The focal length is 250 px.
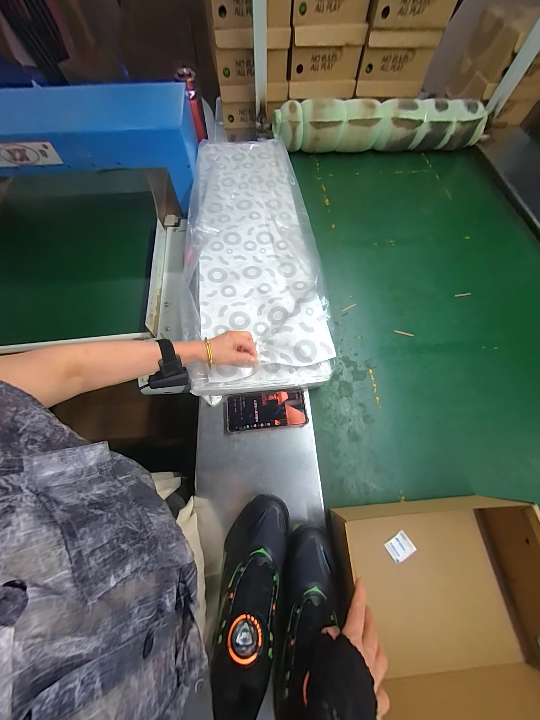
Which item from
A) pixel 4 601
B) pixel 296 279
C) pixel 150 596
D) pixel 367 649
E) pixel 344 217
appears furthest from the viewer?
pixel 344 217

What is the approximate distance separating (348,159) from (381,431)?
3.473 feet

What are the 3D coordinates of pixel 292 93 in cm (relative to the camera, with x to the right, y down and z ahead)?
(8.7, -103.0, 95.4)

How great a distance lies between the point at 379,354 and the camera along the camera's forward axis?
61.1 cm

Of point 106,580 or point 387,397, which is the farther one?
point 387,397

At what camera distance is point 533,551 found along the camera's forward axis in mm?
380

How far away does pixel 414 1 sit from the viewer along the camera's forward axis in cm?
77.4

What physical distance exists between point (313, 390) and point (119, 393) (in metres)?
0.76

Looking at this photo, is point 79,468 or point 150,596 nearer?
point 150,596

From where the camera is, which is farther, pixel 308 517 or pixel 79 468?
pixel 308 517

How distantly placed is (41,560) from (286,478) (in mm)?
375

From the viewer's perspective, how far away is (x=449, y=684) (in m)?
0.36

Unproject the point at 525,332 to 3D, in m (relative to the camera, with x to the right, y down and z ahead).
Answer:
(0.676, -0.073, 0.652)

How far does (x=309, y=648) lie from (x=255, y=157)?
1.18 meters

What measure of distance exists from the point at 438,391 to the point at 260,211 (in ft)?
2.19

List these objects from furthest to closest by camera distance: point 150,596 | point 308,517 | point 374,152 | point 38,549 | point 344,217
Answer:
1. point 374,152
2. point 344,217
3. point 308,517
4. point 150,596
5. point 38,549

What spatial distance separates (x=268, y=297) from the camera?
590mm

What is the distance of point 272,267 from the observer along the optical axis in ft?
2.07

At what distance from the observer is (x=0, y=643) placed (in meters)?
0.12

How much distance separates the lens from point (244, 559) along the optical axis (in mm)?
362

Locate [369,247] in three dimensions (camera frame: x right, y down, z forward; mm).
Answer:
(306, -347, 760)

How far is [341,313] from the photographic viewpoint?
0.66 metres

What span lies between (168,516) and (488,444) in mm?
639
